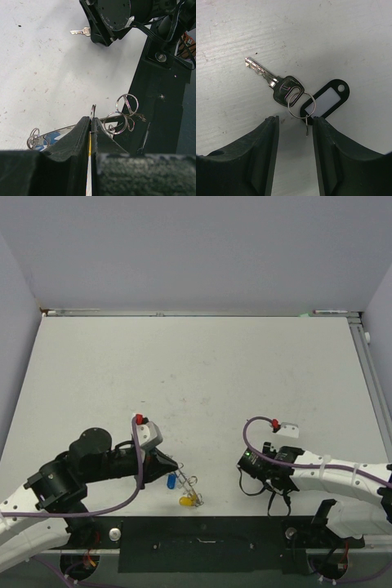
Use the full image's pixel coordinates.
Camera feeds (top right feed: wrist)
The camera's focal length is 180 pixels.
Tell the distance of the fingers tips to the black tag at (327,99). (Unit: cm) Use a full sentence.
Measured from the fingertips, the black tag at (327,99) is 3.2 centimeters away.
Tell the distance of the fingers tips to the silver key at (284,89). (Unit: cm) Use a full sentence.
Measured from the fingertips, the silver key at (284,89) is 2.7 centimeters away.
